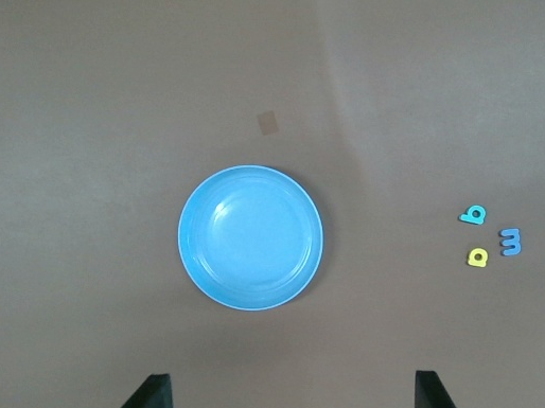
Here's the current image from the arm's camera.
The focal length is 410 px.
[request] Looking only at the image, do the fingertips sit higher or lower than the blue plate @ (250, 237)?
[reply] Lower
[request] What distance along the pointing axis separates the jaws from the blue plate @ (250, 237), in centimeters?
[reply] 41.2 centimeters
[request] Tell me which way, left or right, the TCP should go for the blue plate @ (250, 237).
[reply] Left
